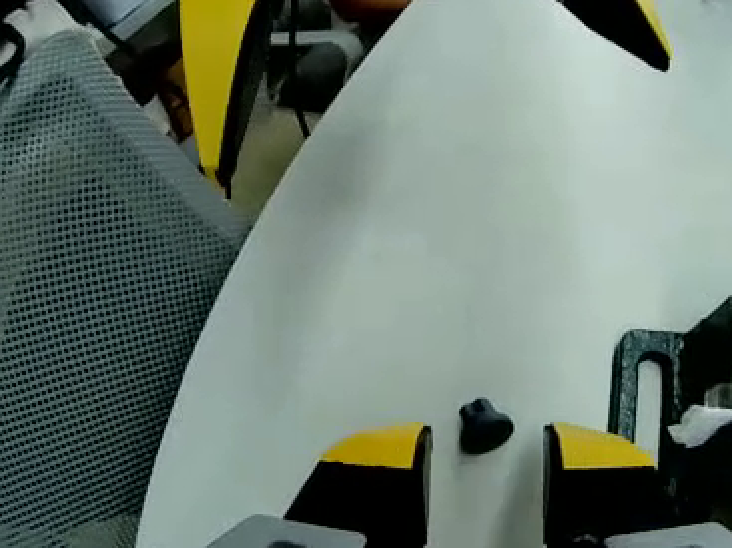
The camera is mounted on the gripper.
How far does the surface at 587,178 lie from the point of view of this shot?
The surface at 587,178 appears at a camera distance of 18.6 centimetres.
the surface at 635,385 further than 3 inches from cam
Yep.
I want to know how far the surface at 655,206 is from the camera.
The distance between the lens and the surface at 655,206 is 16.7 centimetres.
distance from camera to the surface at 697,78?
The distance between the lens and the surface at 697,78 is 20.7 centimetres.
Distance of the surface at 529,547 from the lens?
From the viewpoint of this photo, the surface at 529,547 is 11.4 centimetres away.
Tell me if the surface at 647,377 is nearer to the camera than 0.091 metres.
Nope.
